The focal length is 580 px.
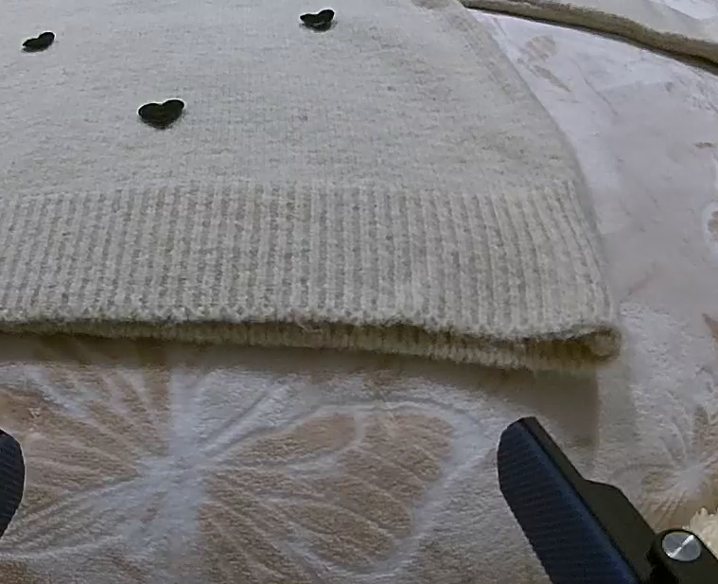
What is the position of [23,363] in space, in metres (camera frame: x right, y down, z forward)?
(-0.102, 0.023, 0.157)

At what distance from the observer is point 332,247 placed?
0.19 meters

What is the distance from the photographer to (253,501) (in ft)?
0.48

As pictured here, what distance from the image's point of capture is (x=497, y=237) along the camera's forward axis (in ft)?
0.64

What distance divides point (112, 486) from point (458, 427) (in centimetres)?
9.9

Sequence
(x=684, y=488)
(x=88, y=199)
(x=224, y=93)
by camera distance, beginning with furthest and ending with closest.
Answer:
1. (x=224, y=93)
2. (x=88, y=199)
3. (x=684, y=488)

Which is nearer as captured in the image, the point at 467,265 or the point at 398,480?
the point at 398,480

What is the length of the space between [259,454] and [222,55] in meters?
0.20

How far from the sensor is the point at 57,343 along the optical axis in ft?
0.54

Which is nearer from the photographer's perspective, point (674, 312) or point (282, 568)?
point (282, 568)

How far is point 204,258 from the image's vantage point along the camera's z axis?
18.0cm

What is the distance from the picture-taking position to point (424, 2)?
327mm

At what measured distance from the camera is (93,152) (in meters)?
0.21

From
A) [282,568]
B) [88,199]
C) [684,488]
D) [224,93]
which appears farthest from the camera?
[224,93]

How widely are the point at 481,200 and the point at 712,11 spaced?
1.856 feet

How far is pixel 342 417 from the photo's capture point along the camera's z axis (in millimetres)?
165

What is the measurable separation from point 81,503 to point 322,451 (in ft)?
0.22

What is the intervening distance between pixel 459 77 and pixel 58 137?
18.5 cm

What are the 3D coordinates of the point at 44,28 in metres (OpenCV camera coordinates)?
(-0.183, -0.157, 0.287)

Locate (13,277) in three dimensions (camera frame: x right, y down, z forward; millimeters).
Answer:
(-111, -4, 166)

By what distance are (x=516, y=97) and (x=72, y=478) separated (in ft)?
0.77

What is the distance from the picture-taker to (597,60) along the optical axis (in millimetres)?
347

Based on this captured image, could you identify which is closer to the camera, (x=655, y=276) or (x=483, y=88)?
(x=655, y=276)
